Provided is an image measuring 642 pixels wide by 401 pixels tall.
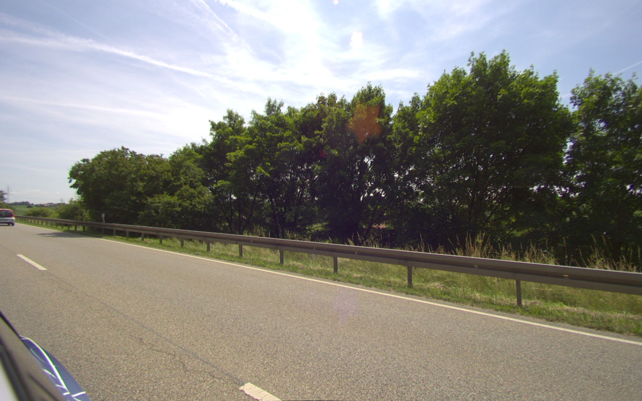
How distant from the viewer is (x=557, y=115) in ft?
47.6

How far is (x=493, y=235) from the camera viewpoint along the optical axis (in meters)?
16.4

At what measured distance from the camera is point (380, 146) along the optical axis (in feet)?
55.1

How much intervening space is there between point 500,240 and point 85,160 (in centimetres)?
2407

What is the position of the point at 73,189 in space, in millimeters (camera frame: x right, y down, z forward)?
(-16191, -609, 22246)

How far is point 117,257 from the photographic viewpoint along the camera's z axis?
35.1 feet

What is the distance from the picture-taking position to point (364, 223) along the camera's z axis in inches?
949

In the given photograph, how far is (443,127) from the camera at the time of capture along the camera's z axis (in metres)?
14.9

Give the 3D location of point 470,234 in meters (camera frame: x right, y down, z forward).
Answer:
(7.38, 1.64, 15.95)

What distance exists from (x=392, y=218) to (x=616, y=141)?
1129 cm

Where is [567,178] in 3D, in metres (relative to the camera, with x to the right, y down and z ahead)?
(11.66, -0.93, 15.49)

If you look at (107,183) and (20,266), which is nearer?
(20,266)

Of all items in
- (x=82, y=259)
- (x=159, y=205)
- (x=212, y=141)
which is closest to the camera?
(x=82, y=259)

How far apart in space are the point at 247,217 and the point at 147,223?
561 inches

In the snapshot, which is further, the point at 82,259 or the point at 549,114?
the point at 549,114

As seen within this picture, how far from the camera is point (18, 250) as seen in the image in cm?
1205

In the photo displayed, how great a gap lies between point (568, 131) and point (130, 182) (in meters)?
23.8

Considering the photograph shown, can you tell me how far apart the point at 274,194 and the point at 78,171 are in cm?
1297

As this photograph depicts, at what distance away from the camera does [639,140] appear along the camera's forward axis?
465 inches

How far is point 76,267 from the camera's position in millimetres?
8439

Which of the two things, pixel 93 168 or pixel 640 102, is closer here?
pixel 640 102

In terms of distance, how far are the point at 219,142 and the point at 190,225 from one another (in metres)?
8.76

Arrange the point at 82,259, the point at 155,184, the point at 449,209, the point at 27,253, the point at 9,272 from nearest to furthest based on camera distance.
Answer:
the point at 9,272 → the point at 82,259 → the point at 27,253 → the point at 449,209 → the point at 155,184
